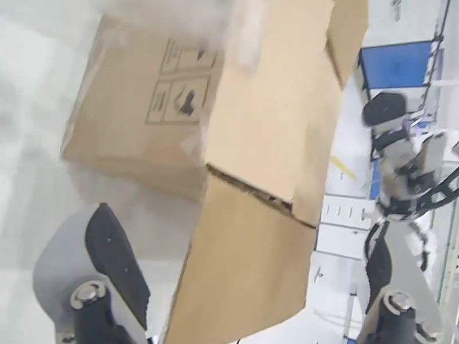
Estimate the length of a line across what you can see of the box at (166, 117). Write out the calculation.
True size ≈ 32.3 cm
Opposite edges: (79, 98), (329, 153)
Size in the image = √((329 − 79)² + (153 − 98)²) = 256 px
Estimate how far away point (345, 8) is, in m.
0.347
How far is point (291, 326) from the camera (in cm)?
308.3
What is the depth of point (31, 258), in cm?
22.9
